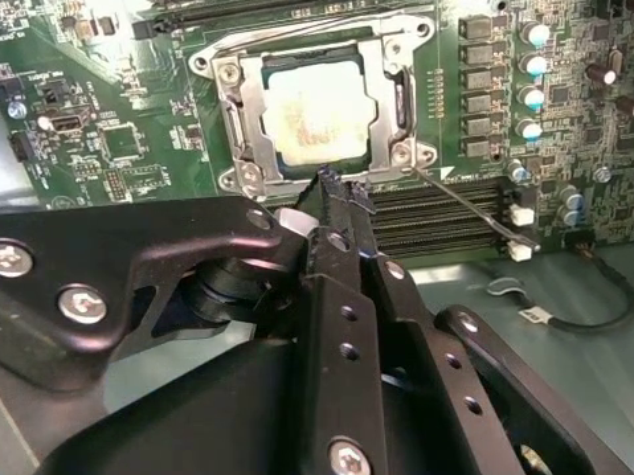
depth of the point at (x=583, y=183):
25 centimeters.
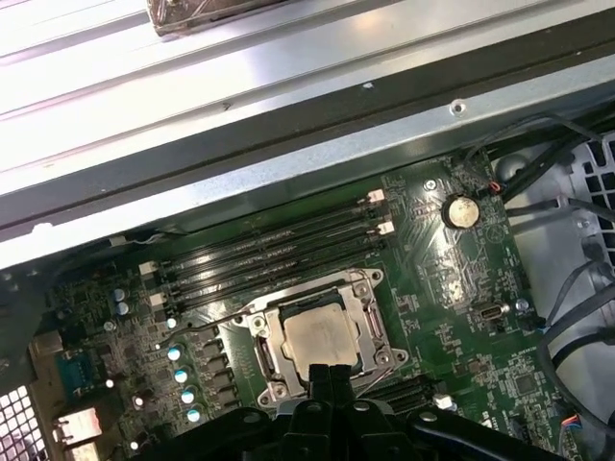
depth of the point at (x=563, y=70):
10 centimeters.
